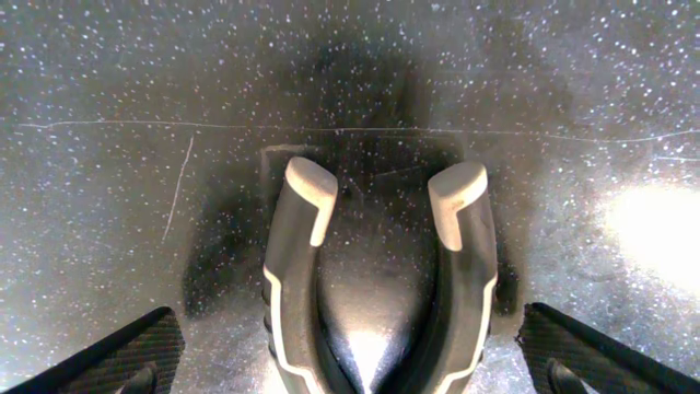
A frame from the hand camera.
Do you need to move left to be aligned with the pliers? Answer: No.
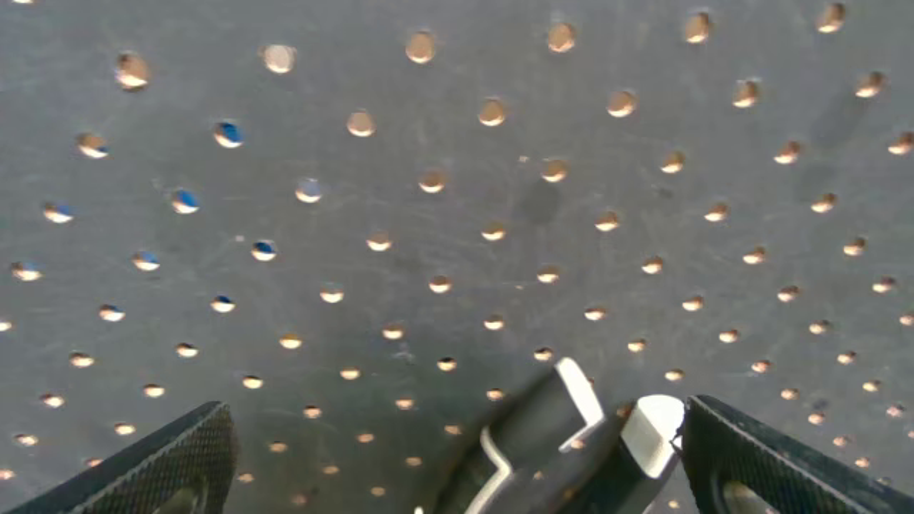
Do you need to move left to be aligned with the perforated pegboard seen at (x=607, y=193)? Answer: No.
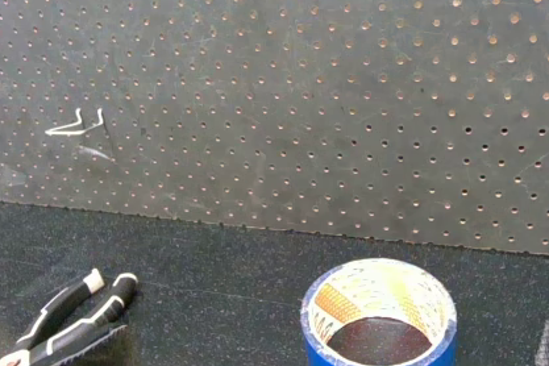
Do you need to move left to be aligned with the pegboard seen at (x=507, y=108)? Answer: No.
